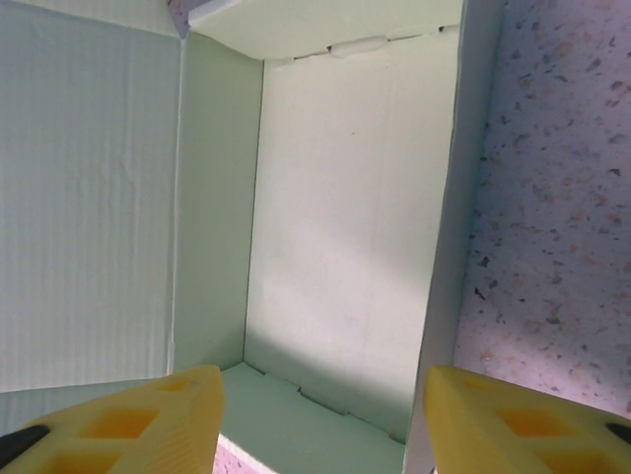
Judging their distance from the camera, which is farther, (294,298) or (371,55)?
(294,298)

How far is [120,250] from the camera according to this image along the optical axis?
0.15 metres

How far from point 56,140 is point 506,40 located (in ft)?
0.50

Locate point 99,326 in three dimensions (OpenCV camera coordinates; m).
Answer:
(-0.085, 0.033, 0.150)

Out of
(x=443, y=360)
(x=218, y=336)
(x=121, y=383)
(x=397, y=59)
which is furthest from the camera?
(x=218, y=336)

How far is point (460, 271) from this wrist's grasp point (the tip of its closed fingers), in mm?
55

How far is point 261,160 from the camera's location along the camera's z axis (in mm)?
178

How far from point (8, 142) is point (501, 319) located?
6.75 inches

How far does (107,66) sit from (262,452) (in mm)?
146

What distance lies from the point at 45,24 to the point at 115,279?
0.09 meters

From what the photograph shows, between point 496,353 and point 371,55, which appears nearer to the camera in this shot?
point 496,353

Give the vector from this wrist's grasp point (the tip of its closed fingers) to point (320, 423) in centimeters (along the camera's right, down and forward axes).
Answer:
(0.0, 3.5, 5.5)

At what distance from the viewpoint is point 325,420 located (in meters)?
0.15

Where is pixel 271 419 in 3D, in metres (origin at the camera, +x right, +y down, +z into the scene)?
(-0.018, 0.069, 0.149)

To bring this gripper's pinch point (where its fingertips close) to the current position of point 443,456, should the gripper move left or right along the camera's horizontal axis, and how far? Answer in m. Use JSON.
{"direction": "right", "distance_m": 0.025}

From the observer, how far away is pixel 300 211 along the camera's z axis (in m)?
0.16

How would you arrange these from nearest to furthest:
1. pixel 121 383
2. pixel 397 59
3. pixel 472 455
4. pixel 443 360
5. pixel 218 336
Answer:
pixel 472 455
pixel 443 360
pixel 397 59
pixel 121 383
pixel 218 336

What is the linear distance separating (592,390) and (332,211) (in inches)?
3.91

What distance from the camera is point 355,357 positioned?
0.15 metres

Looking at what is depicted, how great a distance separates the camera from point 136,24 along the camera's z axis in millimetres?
137

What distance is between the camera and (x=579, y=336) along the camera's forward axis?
104 millimetres

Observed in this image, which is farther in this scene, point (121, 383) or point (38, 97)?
point (121, 383)

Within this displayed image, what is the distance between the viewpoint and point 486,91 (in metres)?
0.11

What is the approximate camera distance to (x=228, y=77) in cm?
16.1

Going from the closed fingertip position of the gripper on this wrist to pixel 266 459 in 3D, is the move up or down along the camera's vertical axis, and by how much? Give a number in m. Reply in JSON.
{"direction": "down", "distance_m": 0.039}

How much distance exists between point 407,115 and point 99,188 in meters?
0.12

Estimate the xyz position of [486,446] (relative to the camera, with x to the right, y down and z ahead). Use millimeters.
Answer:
(27, 33, 61)
